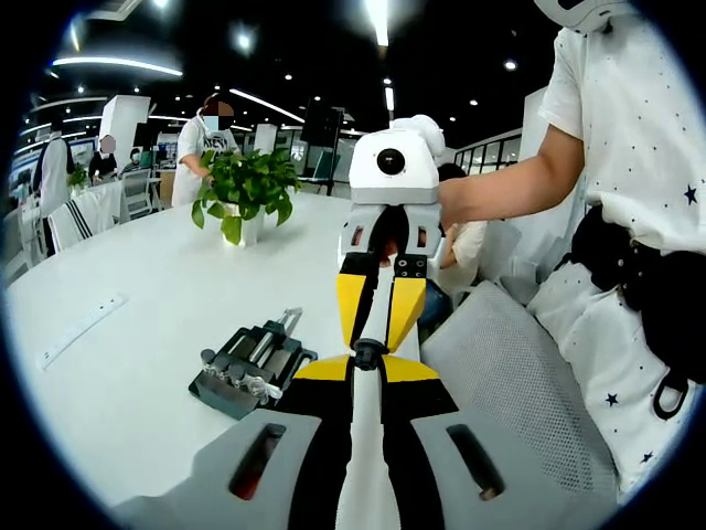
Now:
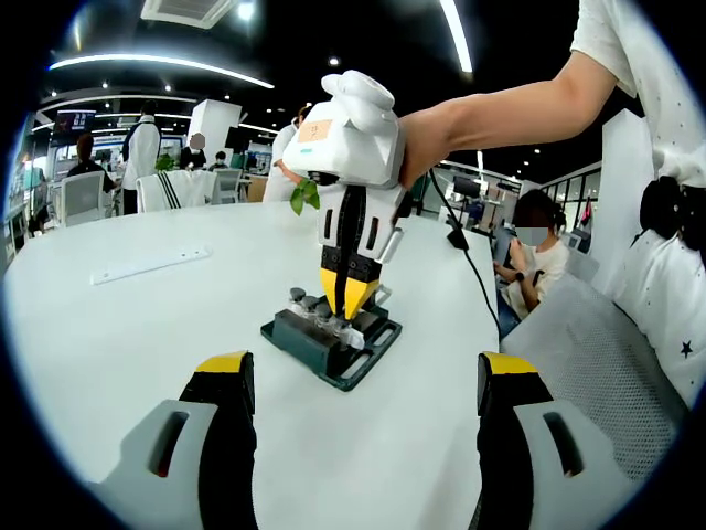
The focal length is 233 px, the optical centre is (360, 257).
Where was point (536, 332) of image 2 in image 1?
[456, 341]
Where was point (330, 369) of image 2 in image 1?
hidden
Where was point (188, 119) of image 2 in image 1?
[99, 119]
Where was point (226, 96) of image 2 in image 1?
[136, 89]
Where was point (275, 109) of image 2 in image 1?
[183, 96]
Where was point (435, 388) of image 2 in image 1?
[359, 416]
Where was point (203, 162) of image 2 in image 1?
[114, 167]
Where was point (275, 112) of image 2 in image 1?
[183, 99]
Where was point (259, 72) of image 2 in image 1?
[171, 60]
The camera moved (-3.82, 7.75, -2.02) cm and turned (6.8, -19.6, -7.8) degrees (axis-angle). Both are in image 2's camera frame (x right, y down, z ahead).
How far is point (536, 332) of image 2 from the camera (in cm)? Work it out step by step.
Same point in image 1: (456, 341)
Lens distortion: too large to triangulate
Estimated depth ~ 26.0 cm
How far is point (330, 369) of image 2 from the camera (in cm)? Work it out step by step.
Same point in image 1: hidden, so can't triangulate
Estimated depth ~ 21.9 cm
